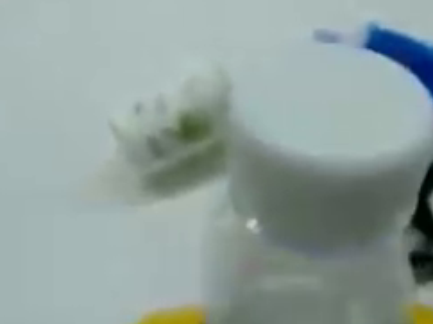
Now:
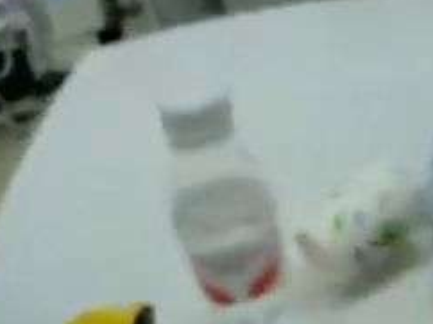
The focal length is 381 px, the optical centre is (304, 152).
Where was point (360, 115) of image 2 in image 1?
[239, 17]
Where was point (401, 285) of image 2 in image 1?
[209, 186]
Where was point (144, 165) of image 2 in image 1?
[23, 55]
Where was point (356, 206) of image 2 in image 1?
[161, 92]
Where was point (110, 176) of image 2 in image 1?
out of view
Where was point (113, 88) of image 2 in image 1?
out of view
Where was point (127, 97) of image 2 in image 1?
out of view
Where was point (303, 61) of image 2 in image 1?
out of view
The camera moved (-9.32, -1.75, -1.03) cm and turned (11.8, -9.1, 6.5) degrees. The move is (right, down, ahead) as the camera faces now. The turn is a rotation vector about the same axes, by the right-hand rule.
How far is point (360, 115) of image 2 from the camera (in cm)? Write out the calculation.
Match in image 1: (239, 17)
Lens distortion: too large to triangulate
Estimated depth: about 49.1 cm
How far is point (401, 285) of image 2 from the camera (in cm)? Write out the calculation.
Match in image 1: (209, 186)
Lens distortion: too large to triangulate
Estimated depth: about 27.0 cm
